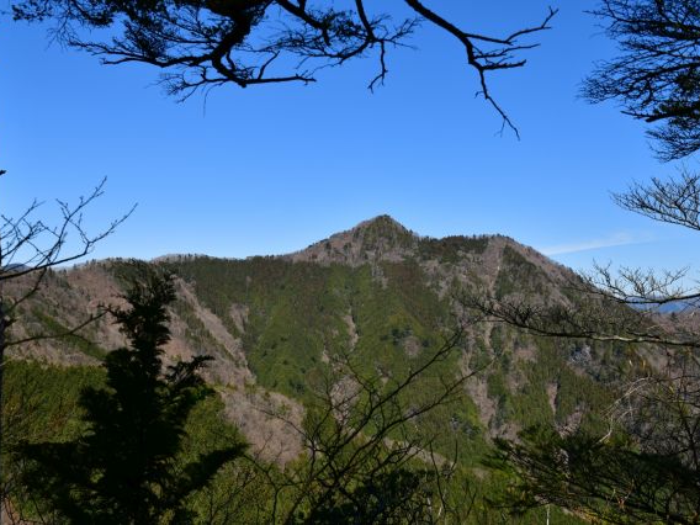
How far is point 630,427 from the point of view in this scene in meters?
4.70

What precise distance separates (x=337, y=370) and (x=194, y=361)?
407cm

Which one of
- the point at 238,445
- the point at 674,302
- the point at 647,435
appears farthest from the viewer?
the point at 674,302

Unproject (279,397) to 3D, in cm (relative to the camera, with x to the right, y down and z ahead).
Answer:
(-1020, 1950, 7598)

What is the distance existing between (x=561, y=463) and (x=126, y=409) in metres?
5.12

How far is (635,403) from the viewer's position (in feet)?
19.0

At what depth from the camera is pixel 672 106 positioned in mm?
6090

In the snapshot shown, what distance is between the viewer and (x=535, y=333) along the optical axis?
725cm

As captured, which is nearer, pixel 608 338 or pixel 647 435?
pixel 647 435

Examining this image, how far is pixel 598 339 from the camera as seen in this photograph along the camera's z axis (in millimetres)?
6896

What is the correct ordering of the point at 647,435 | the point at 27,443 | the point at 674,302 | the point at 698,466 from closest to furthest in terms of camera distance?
1. the point at 698,466
2. the point at 647,435
3. the point at 27,443
4. the point at 674,302

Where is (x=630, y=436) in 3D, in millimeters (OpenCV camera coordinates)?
(2989, 1859, 5509)

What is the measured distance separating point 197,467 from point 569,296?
19.2 feet

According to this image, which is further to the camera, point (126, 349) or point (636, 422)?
point (126, 349)

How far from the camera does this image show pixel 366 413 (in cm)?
232

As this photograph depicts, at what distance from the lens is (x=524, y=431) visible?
6604mm

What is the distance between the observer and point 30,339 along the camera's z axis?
2.53 metres

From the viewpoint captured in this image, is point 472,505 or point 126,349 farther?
point 126,349

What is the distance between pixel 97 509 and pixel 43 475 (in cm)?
74

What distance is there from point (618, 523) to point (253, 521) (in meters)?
3.35

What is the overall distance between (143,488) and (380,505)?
4.95m

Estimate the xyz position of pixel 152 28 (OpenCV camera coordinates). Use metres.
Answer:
(-1.58, -1.87, 4.25)

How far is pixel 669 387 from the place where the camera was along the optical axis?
8.10 feet
